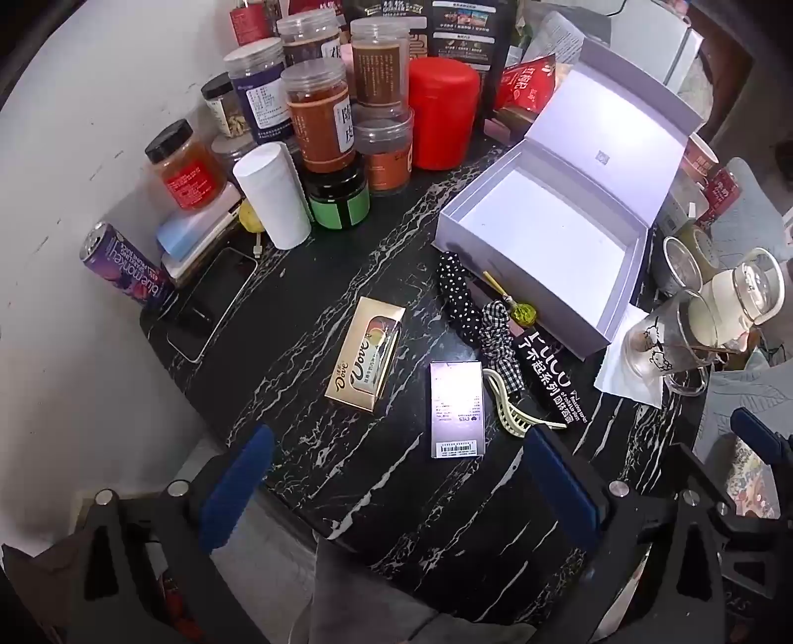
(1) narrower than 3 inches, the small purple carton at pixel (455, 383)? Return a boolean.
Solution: True
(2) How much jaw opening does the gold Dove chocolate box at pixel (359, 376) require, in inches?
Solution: 1.7 inches.
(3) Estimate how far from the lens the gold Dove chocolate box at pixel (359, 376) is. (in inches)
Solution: 10.2 inches.
